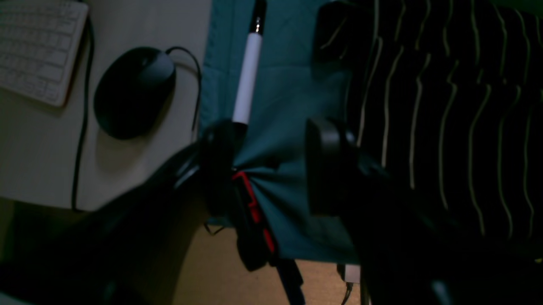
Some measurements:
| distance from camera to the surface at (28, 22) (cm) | 27.6 |
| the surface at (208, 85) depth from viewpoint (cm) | 24.0 |
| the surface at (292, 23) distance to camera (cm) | 25.4 |
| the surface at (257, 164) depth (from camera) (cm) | 24.4 |
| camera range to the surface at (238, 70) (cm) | 25.0 |
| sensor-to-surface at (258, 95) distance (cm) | 25.1 |
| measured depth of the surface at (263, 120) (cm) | 24.8 |
